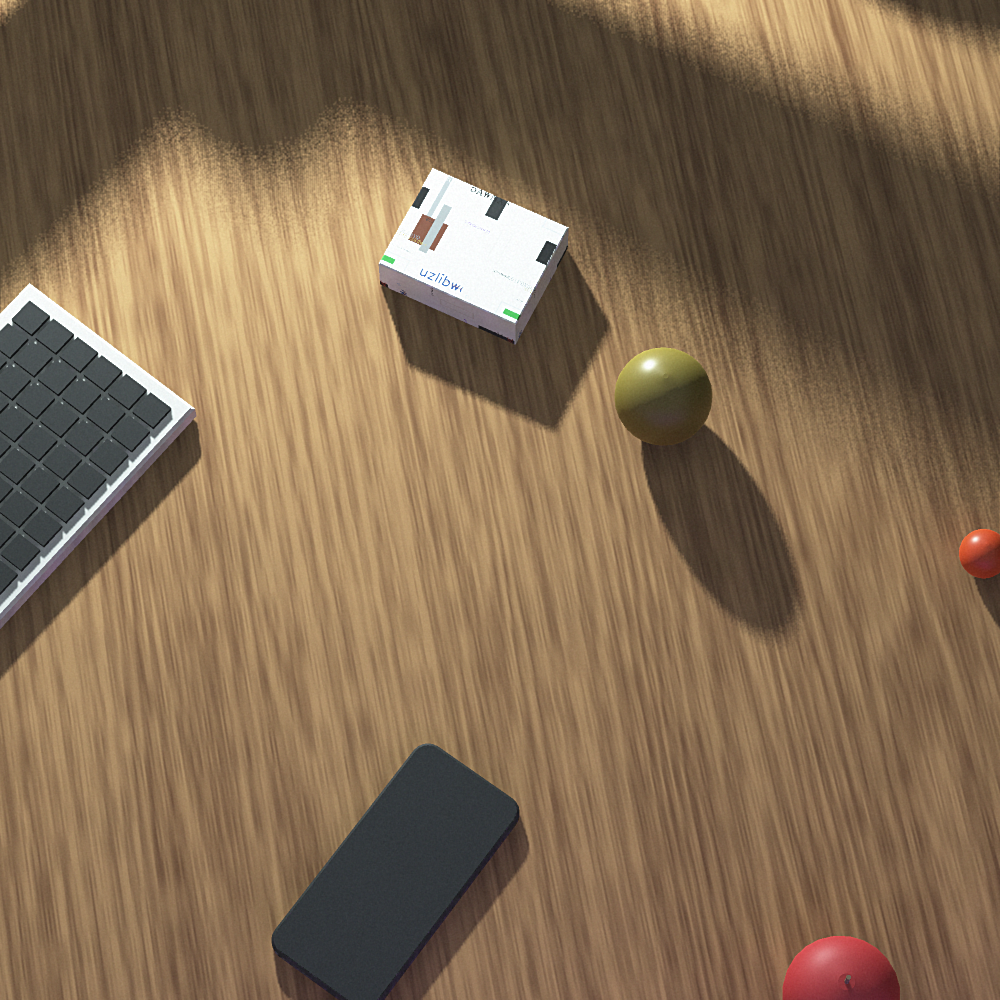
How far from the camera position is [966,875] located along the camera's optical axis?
174.5 centimetres

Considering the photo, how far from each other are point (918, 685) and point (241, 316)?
455 mm

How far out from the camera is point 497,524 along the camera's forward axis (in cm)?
182.5

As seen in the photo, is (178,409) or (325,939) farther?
(178,409)

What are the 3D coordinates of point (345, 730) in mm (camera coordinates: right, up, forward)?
(-87, -130, 1777)

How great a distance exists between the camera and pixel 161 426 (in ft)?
6.014

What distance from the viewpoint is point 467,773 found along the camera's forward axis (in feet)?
5.770

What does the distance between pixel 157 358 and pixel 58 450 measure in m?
0.087

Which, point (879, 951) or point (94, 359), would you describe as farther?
point (94, 359)

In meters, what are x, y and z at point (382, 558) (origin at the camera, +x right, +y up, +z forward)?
(-0.068, -0.034, 1.817)

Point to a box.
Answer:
[473,256]

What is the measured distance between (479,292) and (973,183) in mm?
313

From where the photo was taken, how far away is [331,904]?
173.0 centimetres

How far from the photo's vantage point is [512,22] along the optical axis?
195.3 cm

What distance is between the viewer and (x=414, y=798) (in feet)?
5.752

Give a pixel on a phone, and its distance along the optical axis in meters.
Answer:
[395, 876], 1.736 meters

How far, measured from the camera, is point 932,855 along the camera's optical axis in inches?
68.87

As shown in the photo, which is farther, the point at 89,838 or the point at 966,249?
the point at 966,249

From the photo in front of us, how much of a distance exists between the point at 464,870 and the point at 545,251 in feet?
1.230
